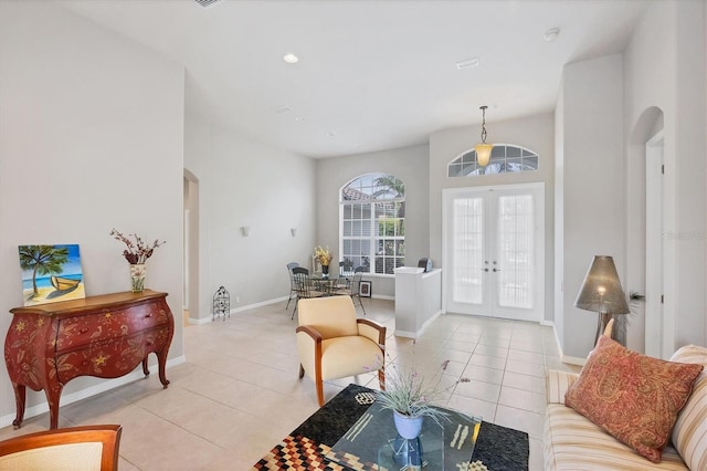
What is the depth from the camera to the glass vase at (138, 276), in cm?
322.5
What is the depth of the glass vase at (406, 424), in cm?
158.9
